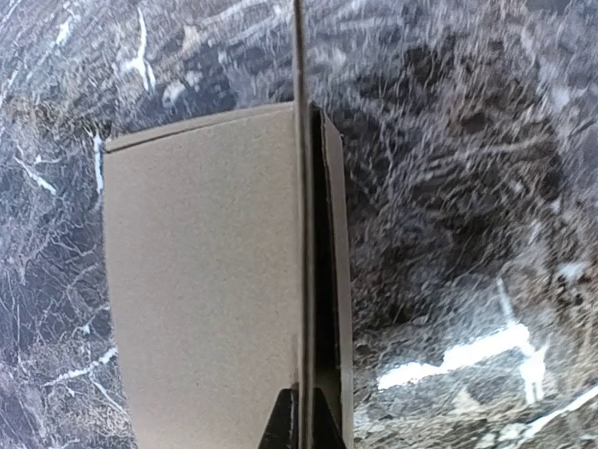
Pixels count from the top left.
Q1. Which is farther away in this picture, pixel (482,356) or pixel (121,40)?
A1. pixel (121,40)

Q2. Which is farther away in this picture, pixel (34,10) or pixel (475,412)?
A2. pixel (34,10)

Q3. Where along the depth axis is pixel (512,371), counting from the camera?
A3. 12.8 centimetres

Q4. camera to pixel (528,419) distance pls
A4. 12.5 centimetres

Q5. I'd like the distance from the camera to pixel (367,95).
A5. 14.7 centimetres

Q6. how far is it pixel (528,419) to pixel (512,371)
A6. 3.2 centimetres

